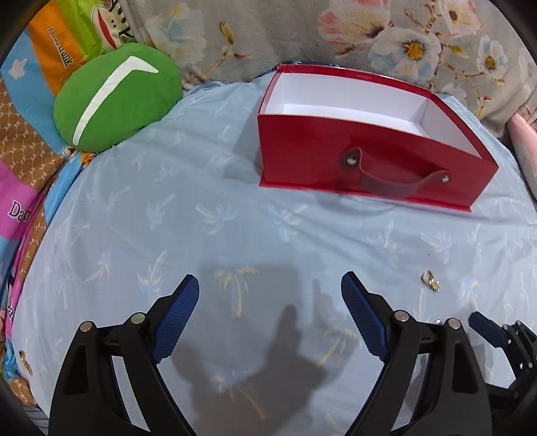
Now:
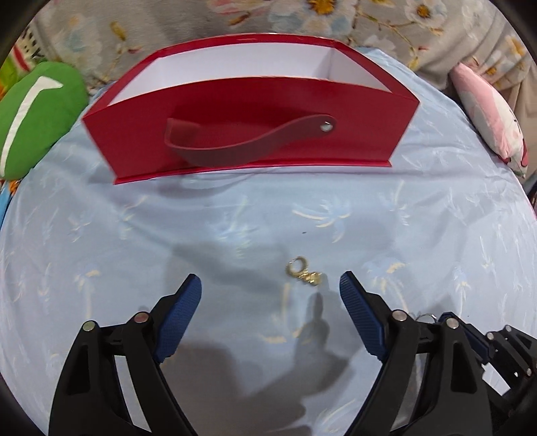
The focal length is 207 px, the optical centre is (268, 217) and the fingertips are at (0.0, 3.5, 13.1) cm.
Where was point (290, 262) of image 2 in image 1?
[423, 273]
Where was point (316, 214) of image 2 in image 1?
[434, 242]
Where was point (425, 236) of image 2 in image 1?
[490, 266]
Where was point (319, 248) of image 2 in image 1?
[437, 266]
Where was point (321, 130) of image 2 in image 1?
[441, 181]
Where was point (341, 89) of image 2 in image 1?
[457, 153]
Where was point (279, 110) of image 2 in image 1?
[421, 161]
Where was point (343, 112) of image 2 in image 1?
[456, 170]
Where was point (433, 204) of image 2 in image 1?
[495, 243]
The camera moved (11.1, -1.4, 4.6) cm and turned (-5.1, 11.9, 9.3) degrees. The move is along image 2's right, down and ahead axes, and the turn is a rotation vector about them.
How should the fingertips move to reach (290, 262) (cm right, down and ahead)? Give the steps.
Same point in image 1: (423, 273)
Lens distortion: too large to triangulate
Depth ≈ 14.9 cm
Right of the camera = (x - centre x) · depth / focal length = (290 - 268) · 14.9 / 207 = 1.6 cm
Down from the camera = (y - centre y) · depth / focal length = (262 - 217) · 14.9 / 207 = 3.2 cm
From the fingertips = (right, down, depth) - fingertips = (1.6, 3.2, 14.9) - (0.0, 3.5, 13.1) = (1.6, -0.3, 1.8) cm
Between the fingers? no
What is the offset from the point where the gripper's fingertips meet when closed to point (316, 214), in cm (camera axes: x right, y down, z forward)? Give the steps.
Same point in image 1: (434, 242)
Lens distortion: too large to triangulate
Depth ≈ 17.1 cm
Right of the camera = (x - centre x) · depth / focal length = (316 - 268) · 17.1 / 207 = 4.0 cm
Down from the camera = (y - centre y) · depth / focal length = (214 - 217) · 17.1 / 207 = -0.2 cm
From the fingertips = (right, down, depth) - fingertips = (4.0, -0.2, 17.1) - (0.0, 3.5, 13.1) = (4.0, -3.7, 4.0) cm
Between the fingers? no
